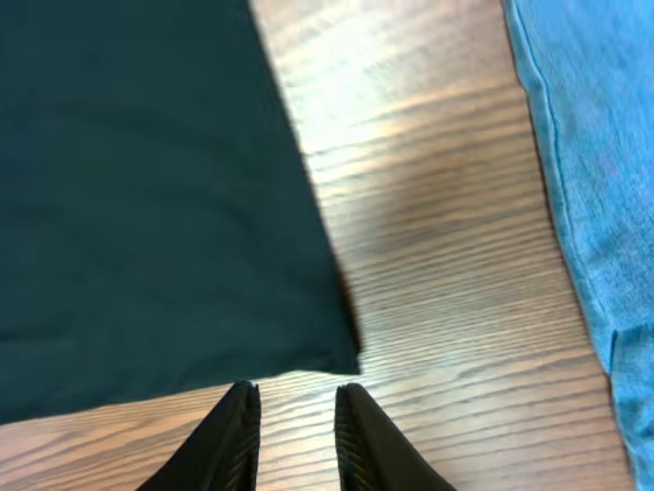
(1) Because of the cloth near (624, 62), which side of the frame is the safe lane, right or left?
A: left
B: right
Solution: A
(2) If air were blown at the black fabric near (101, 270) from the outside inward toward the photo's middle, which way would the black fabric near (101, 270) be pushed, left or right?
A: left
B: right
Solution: B
